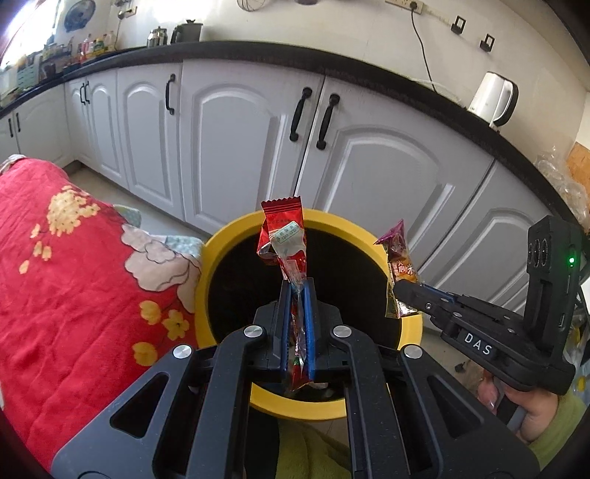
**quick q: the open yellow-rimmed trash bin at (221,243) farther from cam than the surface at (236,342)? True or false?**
true

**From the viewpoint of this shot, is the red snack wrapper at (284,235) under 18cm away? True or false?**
true

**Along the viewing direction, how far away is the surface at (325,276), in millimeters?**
377mm

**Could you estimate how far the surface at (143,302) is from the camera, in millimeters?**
131mm

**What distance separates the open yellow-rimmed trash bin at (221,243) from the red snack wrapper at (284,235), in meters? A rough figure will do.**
0.16m

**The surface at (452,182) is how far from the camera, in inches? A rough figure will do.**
15in

